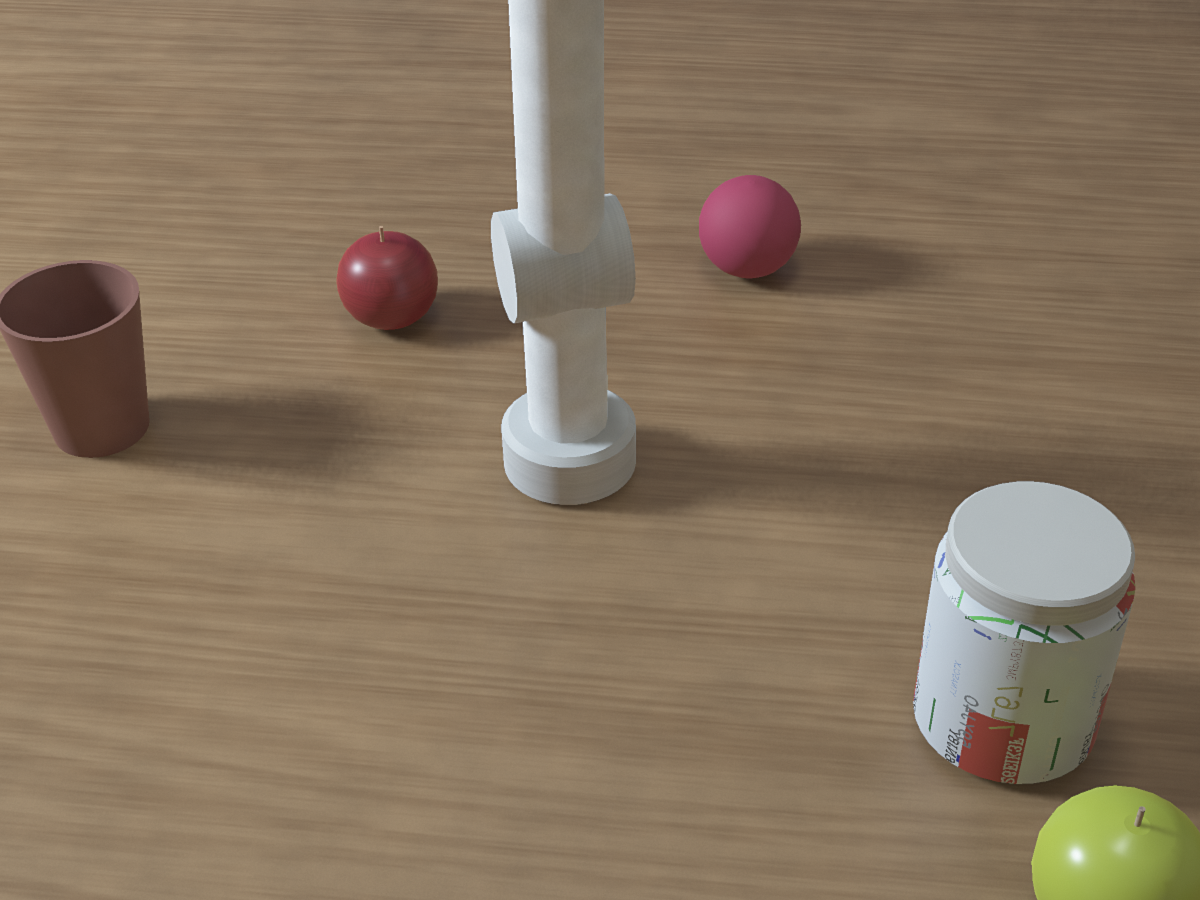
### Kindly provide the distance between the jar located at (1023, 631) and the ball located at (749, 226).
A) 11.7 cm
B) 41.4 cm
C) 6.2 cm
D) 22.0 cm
B)

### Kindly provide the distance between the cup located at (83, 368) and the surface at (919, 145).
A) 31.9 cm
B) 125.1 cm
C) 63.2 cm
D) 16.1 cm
C)

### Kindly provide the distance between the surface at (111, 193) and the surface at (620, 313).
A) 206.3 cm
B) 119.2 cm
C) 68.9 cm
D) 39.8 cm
D)

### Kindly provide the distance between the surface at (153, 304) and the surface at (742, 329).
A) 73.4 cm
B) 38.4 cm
B)

